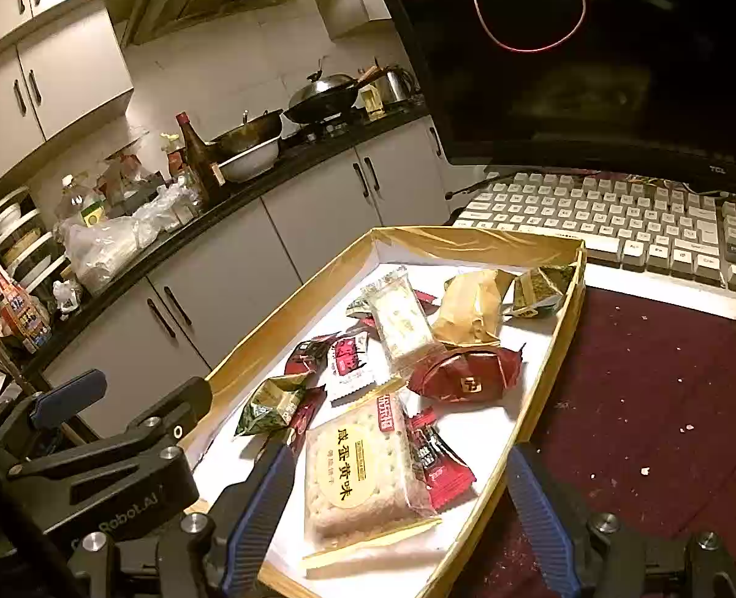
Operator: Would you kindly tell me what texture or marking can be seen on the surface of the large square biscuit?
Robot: Small dimpled holes
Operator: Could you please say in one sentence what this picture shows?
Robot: A robot gripper is positioned over a shallow box of individually wrapped snacks, with a keyboard, a dark screen and a kitchen counter behind it.
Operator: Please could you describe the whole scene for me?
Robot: In the foreground, black gripper fingers with blue parts reach towards an open, shallow box holding assorted wrapped snacks. A white keyboard and a dark screen stand beside it on the right, near a dark red surface with a few crumbs. Behind, a kitchen counter with pale cabinets holds pans, bottles, bowls and plastic bags.
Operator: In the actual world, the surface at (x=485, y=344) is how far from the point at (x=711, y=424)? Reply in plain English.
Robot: Straight-line distance, the surface at (x=485, y=344) to the point at (x=711, y=424): 0.166 m.
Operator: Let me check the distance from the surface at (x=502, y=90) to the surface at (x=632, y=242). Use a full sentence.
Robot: The real-world distance between the surface at (x=502, y=90) and the surface at (x=632, y=242) is approximately 0.236 m.
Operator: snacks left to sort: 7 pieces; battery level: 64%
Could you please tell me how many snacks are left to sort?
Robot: 7 pieces
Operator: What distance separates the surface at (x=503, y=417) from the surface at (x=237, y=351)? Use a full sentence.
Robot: The actual distance between the surface at (x=503, y=417) and the surface at (x=237, y=351) is close to 0.212 m.
